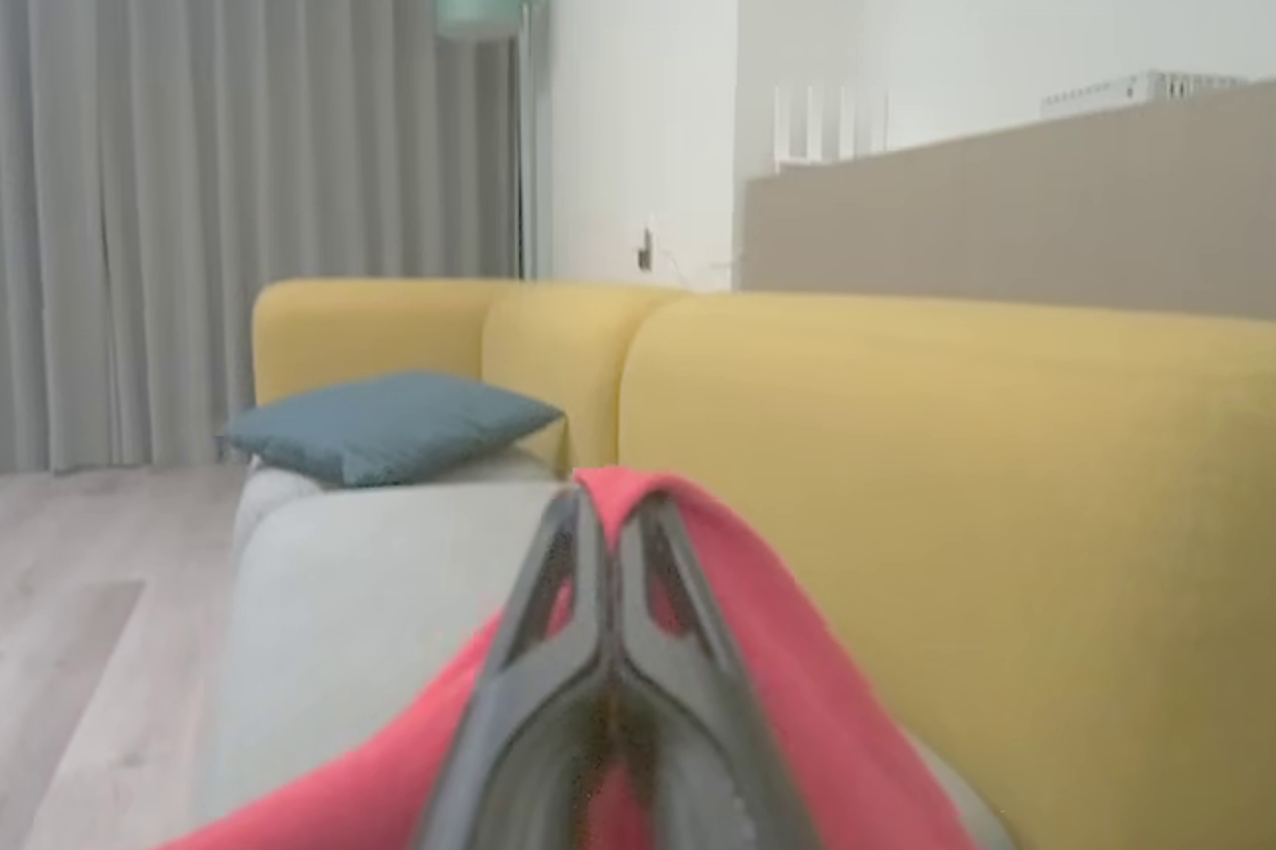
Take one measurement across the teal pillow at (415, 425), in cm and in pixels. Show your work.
True span ~ 50.5 cm
Edge pixels: (259, 456), (537, 401)
Span in pixels = sqrt((537 - 259)**2 + (456 - 401)**2) = 283 px
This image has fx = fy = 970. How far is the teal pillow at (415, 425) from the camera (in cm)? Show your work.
Distance from the camera = focal length * true span / span in pixels = 970 * 50.5 / 283 = 173.1 cm
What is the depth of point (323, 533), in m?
1.27
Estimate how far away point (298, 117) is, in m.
3.40
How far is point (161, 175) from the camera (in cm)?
328.5
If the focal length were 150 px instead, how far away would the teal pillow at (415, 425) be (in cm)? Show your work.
Distance from the camera = focal length * true span / span in pixels = 150 * 50.5 / 283 = 26.8 cm
